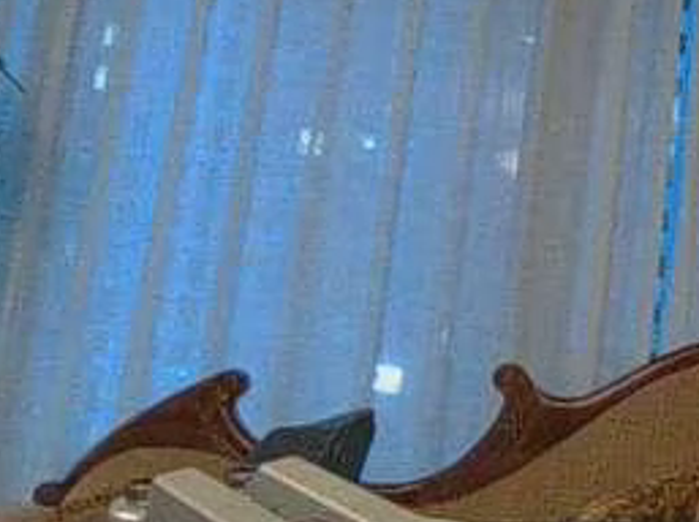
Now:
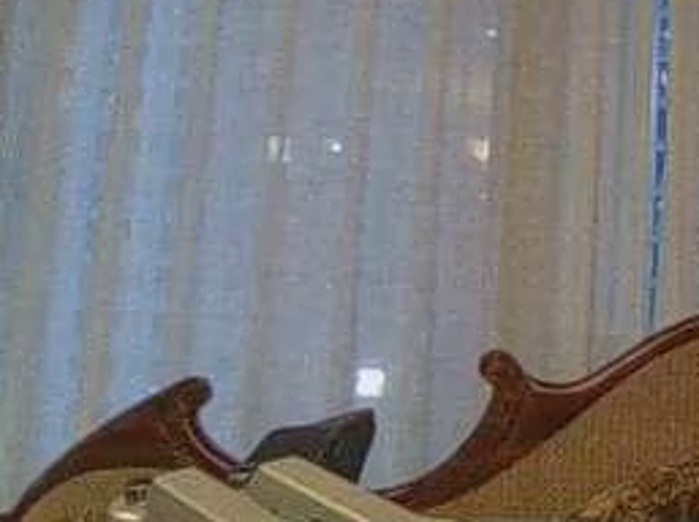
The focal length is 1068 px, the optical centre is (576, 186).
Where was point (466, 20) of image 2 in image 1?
[503, 49]
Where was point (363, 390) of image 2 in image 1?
[380, 387]
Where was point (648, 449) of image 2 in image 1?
[643, 462]
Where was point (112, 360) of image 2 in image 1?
[159, 345]
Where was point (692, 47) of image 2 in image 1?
out of view
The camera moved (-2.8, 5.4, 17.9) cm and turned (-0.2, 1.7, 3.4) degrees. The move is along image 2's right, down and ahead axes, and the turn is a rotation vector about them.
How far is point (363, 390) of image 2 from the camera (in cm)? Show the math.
Same point in image 1: (380, 387)
Lens distortion: small
With the camera's turn undone = (380, 387) rotated by (0.2, -1.7, -3.4) degrees = (359, 397)
Shift in y = 397 − 390 = 7 px, too small to triangulate
Estimated depth ≈ 252.9 cm
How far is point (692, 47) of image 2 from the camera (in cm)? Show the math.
Same point in image 1: out of view, so can't triangulate
Estimated depth ≈ 267.2 cm
